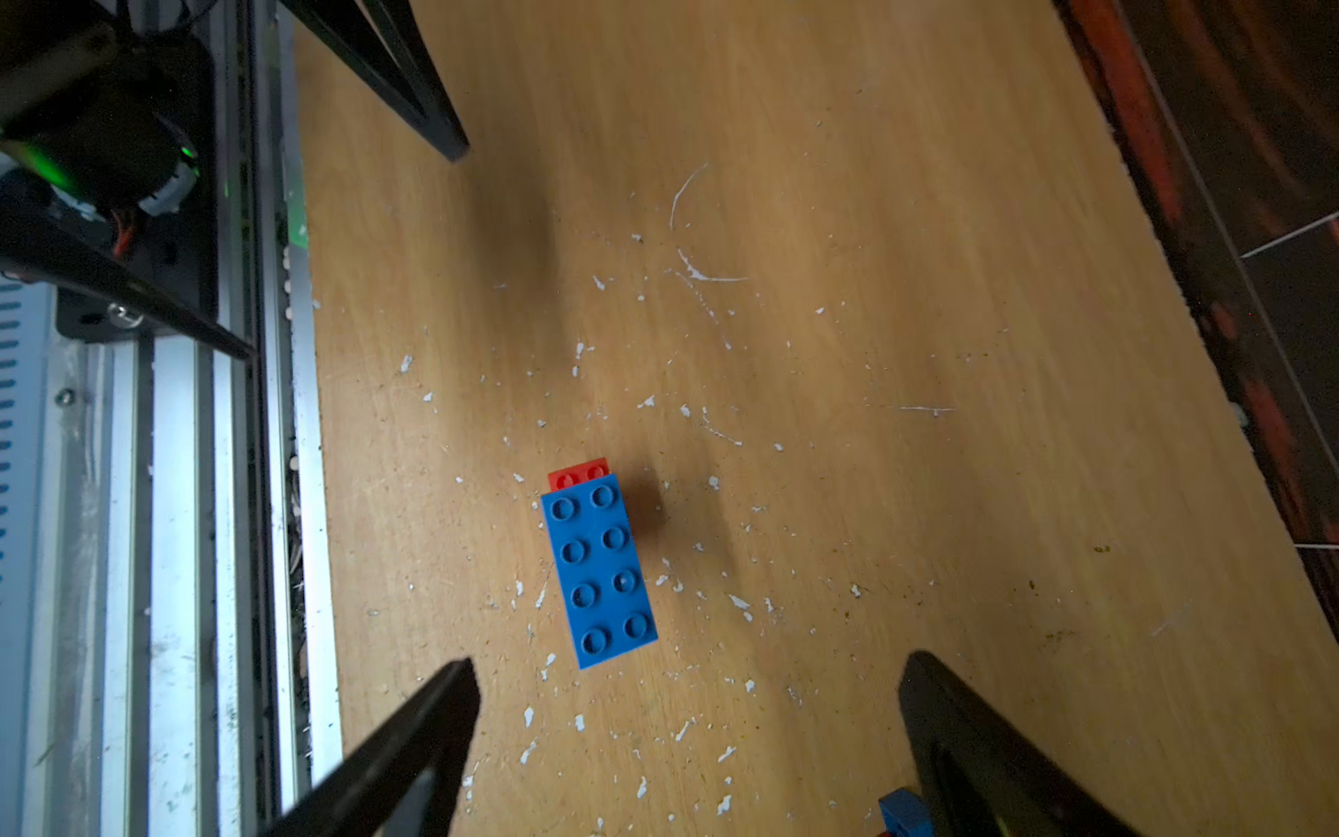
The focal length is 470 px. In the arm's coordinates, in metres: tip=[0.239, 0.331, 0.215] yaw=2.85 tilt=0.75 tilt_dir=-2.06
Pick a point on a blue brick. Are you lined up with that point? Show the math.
Blue brick: at (607, 602)
Spot straight below the gripper: (638, 620)
Error right in the picture ≈ -0.012 m
Error up in the picture ≈ 0.006 m
Picture right, in the arm's axes = (cos(yaw), sin(yaw)) = (cos(2.85), sin(2.85)) = (-0.958, 0.287)
Picture up, in the arm's axes = (-sin(yaw), cos(yaw)) = (-0.287, -0.958)
Move = error right * picture right + error up * picture up = -0.012 * (-0.958, 0.287) + 0.006 * (-0.287, -0.958) = (0.010, -0.009) m
Target = tip + move = (0.239, 0.331) + (0.010, -0.009) = (0.249, 0.322) m
Distance to move = sqrt(0.010^2 + (-0.009)^2) = 0.013 m
Lined up (within 0.02 m)? 0.013 < 0.02, so yes
